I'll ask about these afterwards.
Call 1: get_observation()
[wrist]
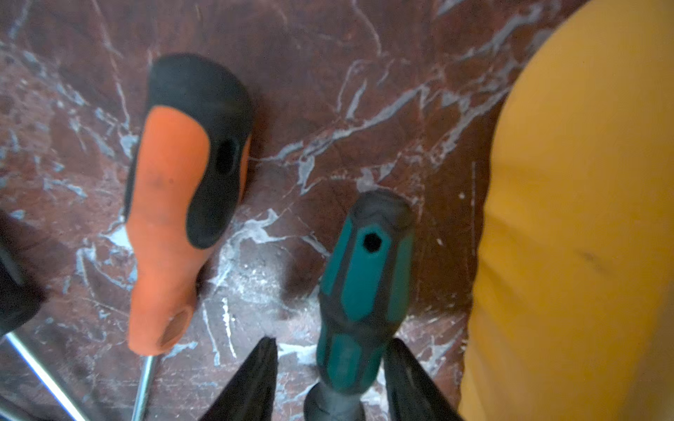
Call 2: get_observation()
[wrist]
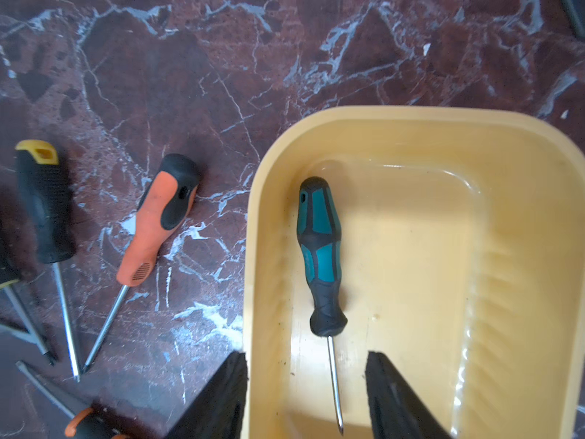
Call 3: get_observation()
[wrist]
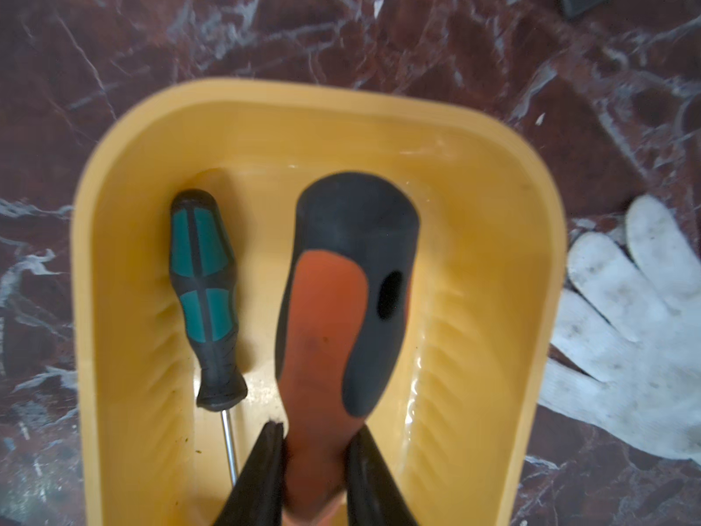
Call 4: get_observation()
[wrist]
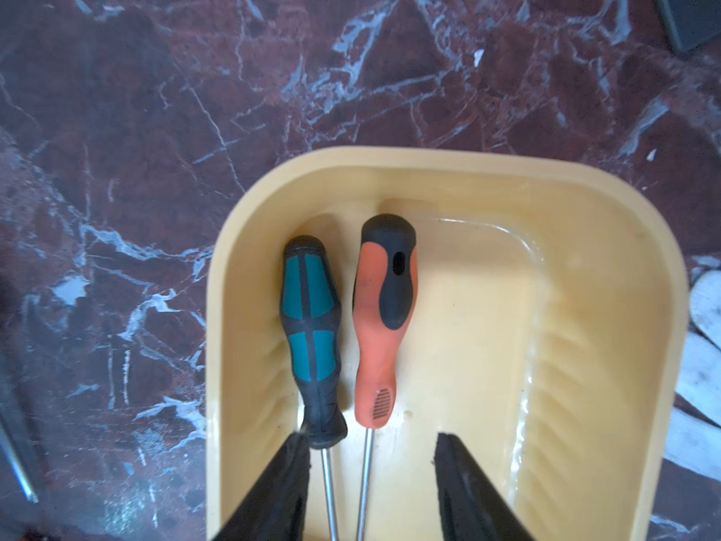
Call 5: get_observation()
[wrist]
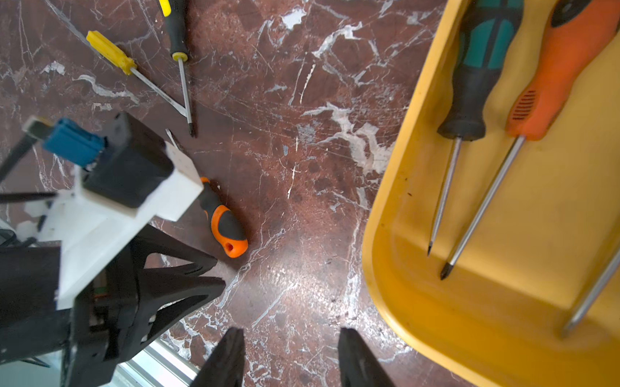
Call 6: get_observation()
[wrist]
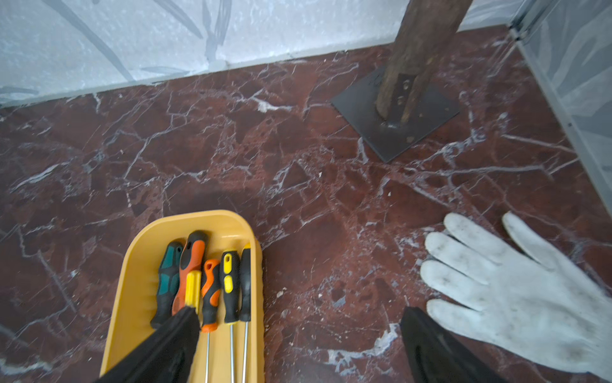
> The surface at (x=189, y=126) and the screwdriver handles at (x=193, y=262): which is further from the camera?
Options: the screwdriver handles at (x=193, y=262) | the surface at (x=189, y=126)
the surface at (x=189, y=126)
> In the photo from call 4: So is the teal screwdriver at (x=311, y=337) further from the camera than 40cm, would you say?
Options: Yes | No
No
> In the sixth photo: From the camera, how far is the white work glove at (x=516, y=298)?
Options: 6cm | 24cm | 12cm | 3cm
24cm
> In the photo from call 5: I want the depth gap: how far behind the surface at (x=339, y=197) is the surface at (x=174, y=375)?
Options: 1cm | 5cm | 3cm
5cm
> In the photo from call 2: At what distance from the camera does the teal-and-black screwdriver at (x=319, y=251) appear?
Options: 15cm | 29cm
15cm
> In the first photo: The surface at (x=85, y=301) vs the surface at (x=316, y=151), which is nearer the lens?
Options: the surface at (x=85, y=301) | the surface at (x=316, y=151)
the surface at (x=316, y=151)
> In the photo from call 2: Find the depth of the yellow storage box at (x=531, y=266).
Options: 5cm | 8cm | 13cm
13cm
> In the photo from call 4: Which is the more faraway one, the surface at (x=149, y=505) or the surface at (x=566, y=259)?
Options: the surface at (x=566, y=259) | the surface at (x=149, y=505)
the surface at (x=149, y=505)
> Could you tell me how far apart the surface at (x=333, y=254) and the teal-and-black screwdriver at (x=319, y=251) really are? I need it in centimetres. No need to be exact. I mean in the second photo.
1cm
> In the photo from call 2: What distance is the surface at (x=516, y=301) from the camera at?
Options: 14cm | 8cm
14cm
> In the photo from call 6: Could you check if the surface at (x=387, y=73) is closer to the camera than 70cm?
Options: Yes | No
Yes
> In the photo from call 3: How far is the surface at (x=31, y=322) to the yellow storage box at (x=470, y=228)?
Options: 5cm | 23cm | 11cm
23cm
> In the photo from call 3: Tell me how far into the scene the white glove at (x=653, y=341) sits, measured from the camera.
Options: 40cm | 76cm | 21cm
21cm
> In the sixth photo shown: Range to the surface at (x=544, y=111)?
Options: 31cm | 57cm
31cm
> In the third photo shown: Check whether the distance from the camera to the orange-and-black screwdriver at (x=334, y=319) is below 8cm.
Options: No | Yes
Yes
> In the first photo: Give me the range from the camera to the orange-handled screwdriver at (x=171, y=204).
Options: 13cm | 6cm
6cm
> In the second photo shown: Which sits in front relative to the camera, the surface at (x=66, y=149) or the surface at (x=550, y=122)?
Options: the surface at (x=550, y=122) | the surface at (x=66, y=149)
the surface at (x=550, y=122)
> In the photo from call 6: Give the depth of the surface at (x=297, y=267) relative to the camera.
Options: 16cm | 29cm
29cm
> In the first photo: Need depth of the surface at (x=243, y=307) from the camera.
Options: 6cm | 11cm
11cm
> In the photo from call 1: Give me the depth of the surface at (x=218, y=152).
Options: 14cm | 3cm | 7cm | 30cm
7cm
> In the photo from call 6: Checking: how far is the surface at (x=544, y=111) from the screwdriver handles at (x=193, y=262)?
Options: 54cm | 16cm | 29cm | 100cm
54cm
